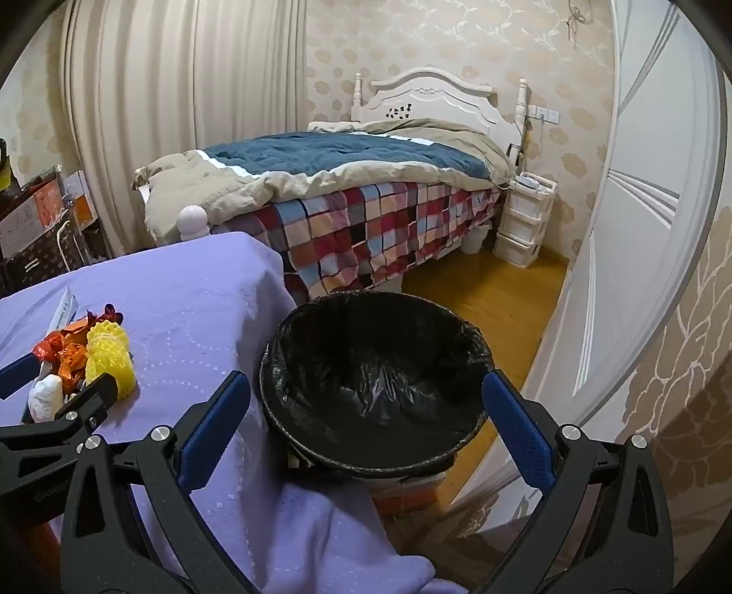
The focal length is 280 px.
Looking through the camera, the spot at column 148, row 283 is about 30 cm away.
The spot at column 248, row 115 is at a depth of 177 cm.
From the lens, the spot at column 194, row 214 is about 40 cm away.
